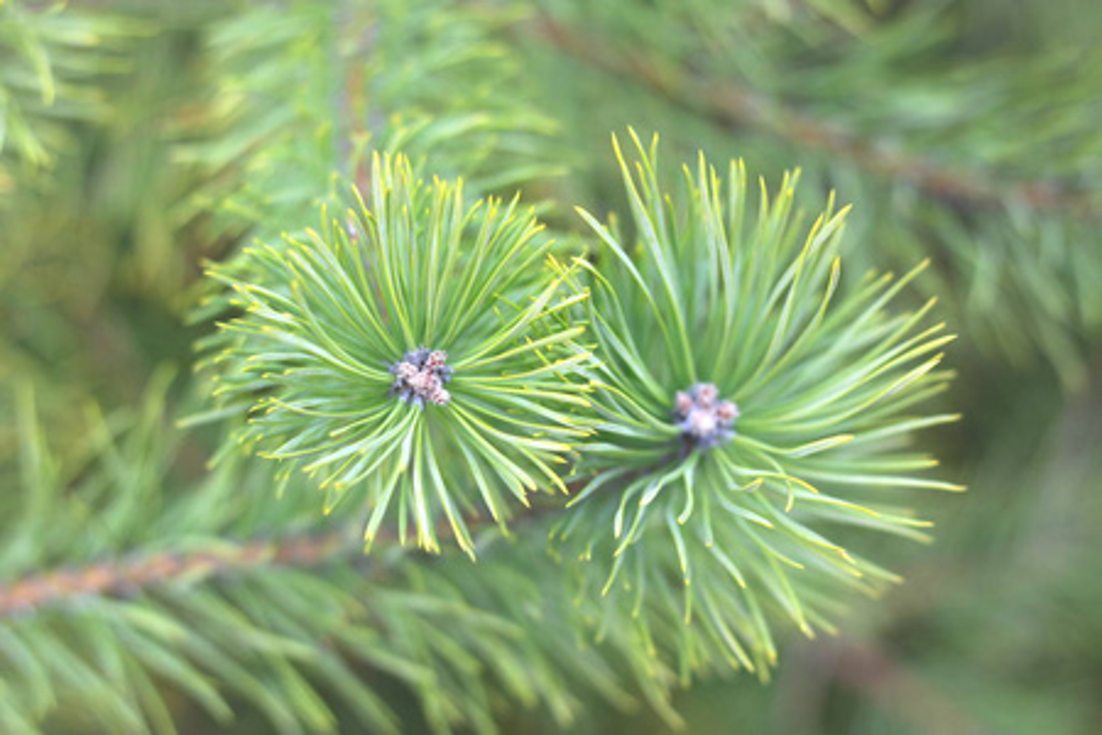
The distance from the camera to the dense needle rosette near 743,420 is 251 millimeters.
